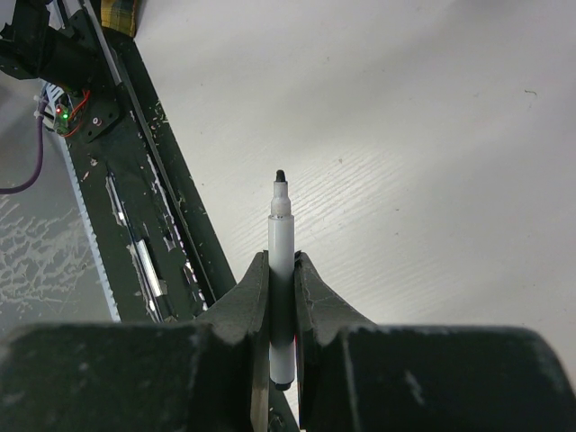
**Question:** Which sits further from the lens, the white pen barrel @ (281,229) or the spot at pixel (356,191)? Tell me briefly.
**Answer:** The spot at pixel (356,191) is deeper.

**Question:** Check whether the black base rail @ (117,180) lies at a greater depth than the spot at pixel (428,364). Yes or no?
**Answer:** Yes.

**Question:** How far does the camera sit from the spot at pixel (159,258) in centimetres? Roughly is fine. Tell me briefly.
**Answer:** Estimated at 40 cm.

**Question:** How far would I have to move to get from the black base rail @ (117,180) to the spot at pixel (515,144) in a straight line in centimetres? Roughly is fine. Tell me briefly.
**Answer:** My estimate is 42 cm.

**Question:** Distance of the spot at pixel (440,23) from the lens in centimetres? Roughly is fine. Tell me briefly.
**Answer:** About 31 cm from the camera.

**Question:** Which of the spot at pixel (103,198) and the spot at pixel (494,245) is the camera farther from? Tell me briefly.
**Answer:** My answer is the spot at pixel (103,198).

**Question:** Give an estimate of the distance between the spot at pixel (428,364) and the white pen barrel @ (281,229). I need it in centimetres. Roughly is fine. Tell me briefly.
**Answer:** roughly 10 cm

